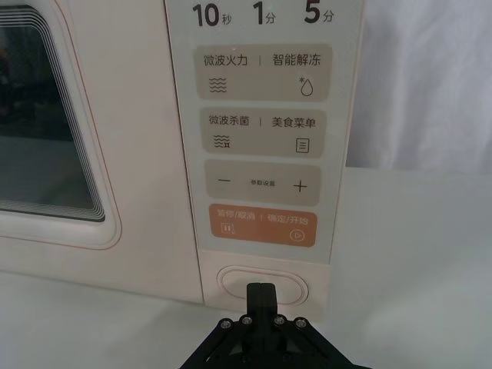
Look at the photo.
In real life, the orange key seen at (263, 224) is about 58 millimetres long.
